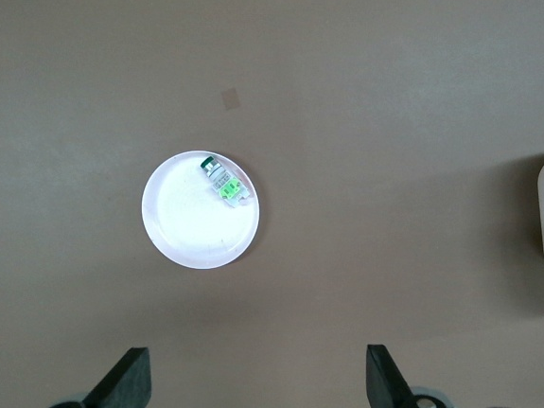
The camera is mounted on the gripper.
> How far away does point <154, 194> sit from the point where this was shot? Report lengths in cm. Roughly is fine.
59
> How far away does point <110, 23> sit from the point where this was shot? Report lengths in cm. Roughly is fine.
57
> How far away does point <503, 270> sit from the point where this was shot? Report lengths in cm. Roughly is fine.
56
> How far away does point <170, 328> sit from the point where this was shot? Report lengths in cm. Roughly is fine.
62
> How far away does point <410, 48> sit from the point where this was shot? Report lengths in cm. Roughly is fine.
54
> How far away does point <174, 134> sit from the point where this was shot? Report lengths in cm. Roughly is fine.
58
